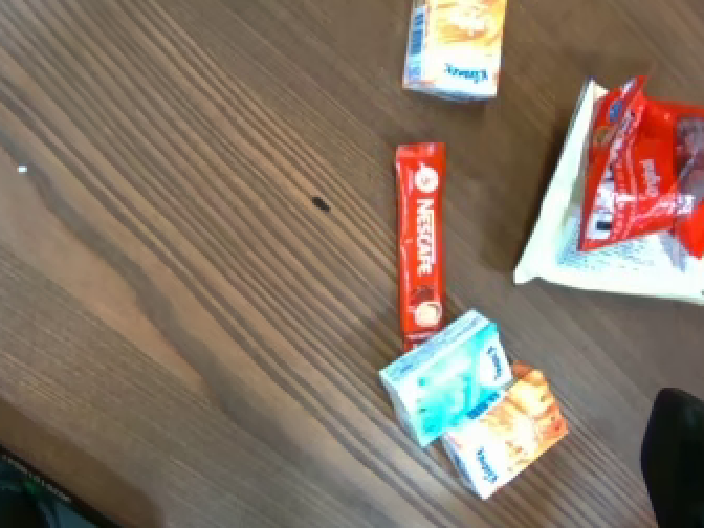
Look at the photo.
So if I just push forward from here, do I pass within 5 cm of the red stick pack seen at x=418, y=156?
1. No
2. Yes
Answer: 1.
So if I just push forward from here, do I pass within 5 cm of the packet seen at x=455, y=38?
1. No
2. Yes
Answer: 1.
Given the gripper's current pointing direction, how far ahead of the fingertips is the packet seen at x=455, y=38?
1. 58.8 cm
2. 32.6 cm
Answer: 2.
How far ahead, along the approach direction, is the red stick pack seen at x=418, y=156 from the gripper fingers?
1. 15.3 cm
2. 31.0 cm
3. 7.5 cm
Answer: 2.
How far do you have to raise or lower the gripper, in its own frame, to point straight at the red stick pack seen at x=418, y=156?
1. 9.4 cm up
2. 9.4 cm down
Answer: 2.
